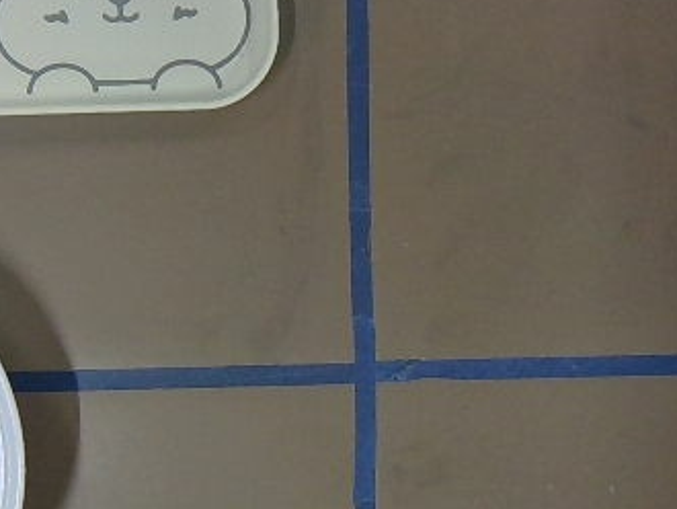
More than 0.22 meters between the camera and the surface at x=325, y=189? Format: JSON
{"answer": true}
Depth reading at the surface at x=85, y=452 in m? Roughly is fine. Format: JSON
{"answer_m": 0.45}
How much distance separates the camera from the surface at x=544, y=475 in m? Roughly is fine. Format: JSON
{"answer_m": 0.46}
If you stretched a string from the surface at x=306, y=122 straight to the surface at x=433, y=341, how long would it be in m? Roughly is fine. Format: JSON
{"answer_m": 0.12}
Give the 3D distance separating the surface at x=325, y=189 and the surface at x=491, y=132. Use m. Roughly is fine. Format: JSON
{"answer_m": 0.08}
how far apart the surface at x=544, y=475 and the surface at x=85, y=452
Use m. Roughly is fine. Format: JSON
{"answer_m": 0.22}
